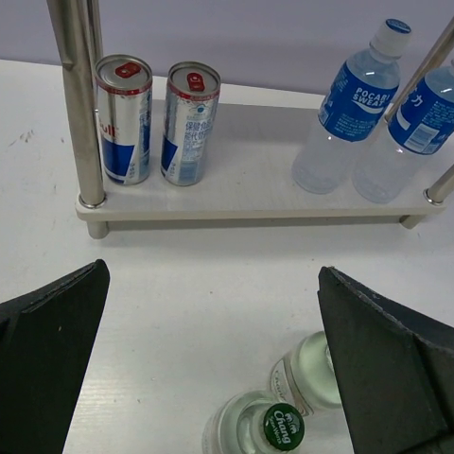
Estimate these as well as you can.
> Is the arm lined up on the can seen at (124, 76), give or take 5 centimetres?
No
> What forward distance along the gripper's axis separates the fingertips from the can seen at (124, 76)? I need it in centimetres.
About 23.9 centimetres
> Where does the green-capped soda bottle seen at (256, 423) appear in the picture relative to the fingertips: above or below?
Below
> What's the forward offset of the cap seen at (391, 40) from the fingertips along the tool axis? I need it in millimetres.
About 267 millimetres
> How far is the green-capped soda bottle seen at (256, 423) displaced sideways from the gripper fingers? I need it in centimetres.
Right: 2.6 centimetres
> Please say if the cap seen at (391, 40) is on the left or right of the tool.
Right
